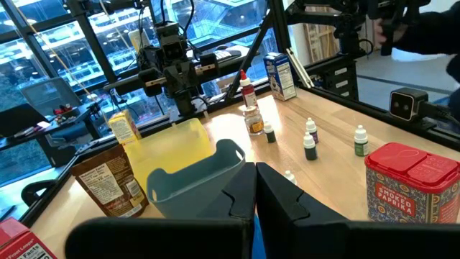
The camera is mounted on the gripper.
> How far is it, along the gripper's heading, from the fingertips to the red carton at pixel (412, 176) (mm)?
75 mm.
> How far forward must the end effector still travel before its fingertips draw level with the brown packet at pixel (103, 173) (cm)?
22.0 cm.
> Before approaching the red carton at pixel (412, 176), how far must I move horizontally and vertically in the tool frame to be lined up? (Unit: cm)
Right 14.3 cm, down 4.7 cm.
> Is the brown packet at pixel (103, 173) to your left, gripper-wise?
Yes.
